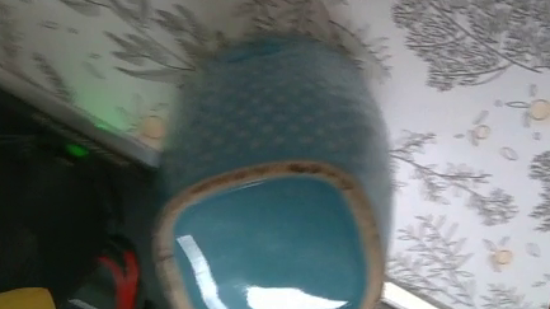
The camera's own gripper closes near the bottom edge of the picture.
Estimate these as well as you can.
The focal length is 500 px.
How far does the blue mug seen at (271, 239) lie from the point of view of this shot, in cm? No need to be exact. Format: JSON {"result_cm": 11}
